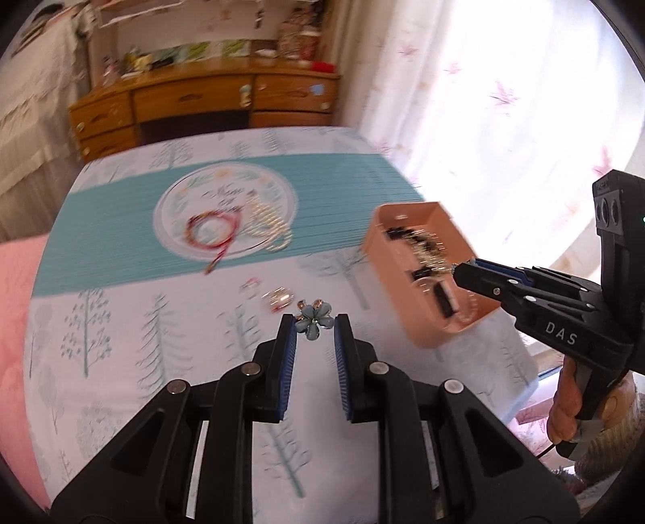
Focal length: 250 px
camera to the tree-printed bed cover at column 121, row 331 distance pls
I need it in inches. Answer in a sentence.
The tree-printed bed cover at column 121, row 331 has a depth from the camera of 7.3 inches.
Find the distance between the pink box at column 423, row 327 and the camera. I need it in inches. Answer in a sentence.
By my estimate, the pink box at column 423, row 327 is 8.4 inches from the camera.
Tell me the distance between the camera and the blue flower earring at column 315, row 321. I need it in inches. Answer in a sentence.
The scene depth at the blue flower earring at column 315, row 321 is 4.9 inches.
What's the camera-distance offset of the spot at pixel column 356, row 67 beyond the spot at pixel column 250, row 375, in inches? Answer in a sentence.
The offset in depth of the spot at pixel column 356, row 67 relative to the spot at pixel column 250, row 375 is 24.7 inches.
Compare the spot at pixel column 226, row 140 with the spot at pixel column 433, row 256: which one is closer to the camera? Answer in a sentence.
Between the spot at pixel column 226, row 140 and the spot at pixel column 433, row 256, the lens is nearest to the spot at pixel column 433, row 256.
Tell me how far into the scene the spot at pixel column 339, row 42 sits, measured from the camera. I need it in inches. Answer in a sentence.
Looking through the camera, the spot at pixel column 339, row 42 is about 31.0 inches away.
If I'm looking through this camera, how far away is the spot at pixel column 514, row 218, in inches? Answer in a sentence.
In this image, the depth of the spot at pixel column 514, row 218 is roughly 14.5 inches.
